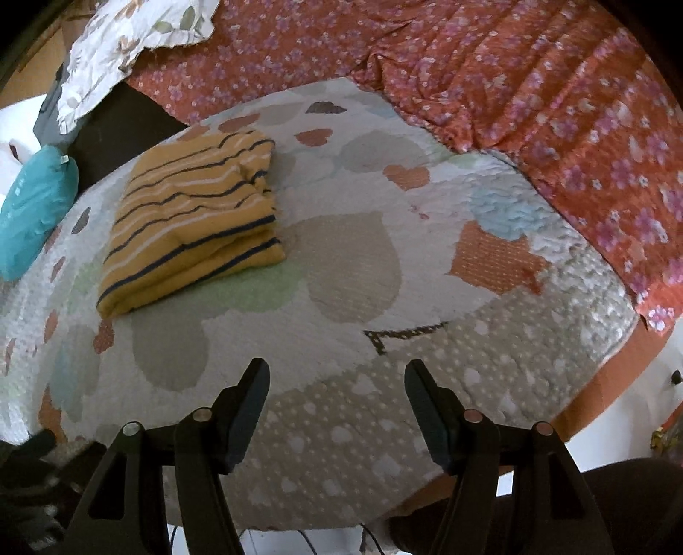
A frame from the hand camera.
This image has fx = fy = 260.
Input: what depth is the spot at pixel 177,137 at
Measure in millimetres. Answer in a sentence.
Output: In this image, the depth of the spot at pixel 177,137 is roughly 455 mm.
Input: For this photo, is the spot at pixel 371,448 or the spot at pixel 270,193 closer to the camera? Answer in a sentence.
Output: Between the spot at pixel 270,193 and the spot at pixel 371,448, the nearer to the camera turns out to be the spot at pixel 371,448.
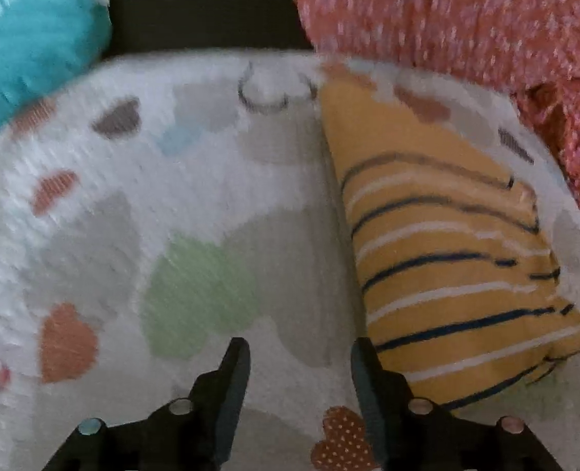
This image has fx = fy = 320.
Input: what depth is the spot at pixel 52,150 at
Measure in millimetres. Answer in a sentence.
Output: In this image, the depth of the spot at pixel 52,150 is roughly 288 mm.
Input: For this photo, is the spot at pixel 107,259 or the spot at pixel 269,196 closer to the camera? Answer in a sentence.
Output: Between the spot at pixel 269,196 and the spot at pixel 107,259, the nearer to the camera turns out to be the spot at pixel 107,259.
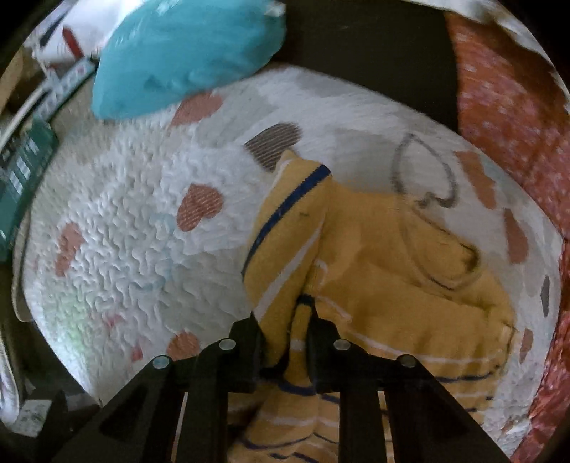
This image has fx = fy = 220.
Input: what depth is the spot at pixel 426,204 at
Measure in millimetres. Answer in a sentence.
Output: In this image, the depth of the spot at pixel 426,204 is roughly 213 mm.
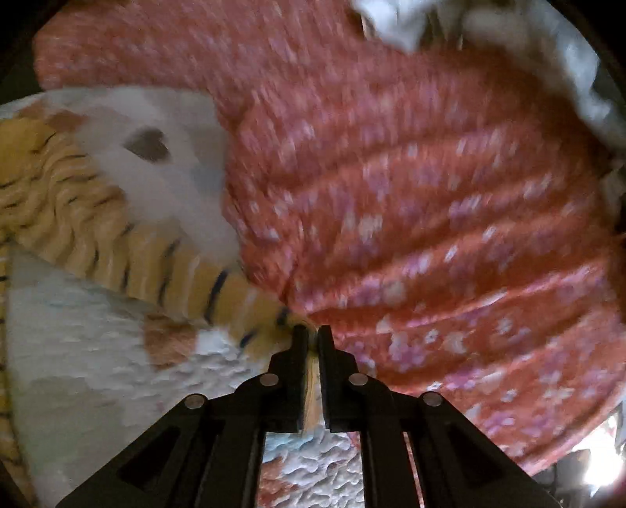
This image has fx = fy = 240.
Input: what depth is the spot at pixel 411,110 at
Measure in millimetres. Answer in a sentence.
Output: In this image, the depth of the spot at pixel 411,110 is roughly 264 mm.
